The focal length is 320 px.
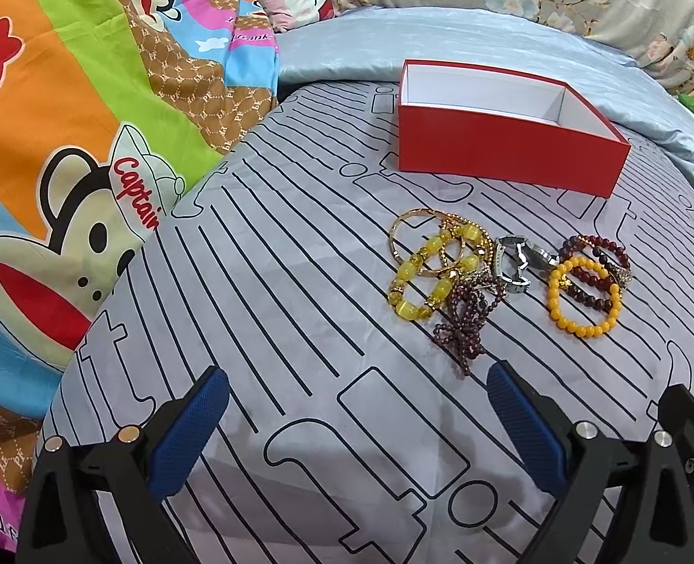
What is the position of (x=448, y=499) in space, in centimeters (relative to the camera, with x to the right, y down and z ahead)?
(4.9, 10.7, 12.4)

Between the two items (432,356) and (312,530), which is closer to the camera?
(312,530)

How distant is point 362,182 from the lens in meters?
0.270

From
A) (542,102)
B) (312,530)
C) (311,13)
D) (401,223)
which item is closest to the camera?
(312,530)

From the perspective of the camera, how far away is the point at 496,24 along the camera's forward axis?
0.710 metres

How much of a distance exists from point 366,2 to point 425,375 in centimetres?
129.8

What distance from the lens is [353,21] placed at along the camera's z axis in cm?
71.8

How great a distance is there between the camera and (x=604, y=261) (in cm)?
18.5

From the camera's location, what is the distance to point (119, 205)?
8.87 inches

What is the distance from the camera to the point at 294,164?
0.297 m

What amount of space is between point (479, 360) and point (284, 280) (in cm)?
13.7

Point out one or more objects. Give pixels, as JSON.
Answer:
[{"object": "purple strand", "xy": [464, 322]}]

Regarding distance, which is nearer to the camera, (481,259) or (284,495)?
(284,495)

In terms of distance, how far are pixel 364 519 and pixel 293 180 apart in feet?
0.886

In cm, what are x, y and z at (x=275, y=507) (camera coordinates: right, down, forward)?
(-3.7, 11.4, 12.8)

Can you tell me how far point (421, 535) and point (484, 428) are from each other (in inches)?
2.57

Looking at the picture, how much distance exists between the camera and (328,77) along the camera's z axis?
0.437m

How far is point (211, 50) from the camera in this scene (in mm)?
398
